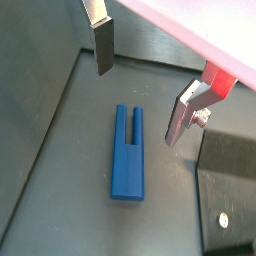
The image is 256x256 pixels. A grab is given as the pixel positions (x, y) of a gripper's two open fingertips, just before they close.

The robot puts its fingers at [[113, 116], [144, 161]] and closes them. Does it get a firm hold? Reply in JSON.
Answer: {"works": false, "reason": "too_narrow"}

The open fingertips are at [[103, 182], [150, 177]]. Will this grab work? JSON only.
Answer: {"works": true}

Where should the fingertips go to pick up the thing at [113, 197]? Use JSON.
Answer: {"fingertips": [[105, 148], [150, 152]]}

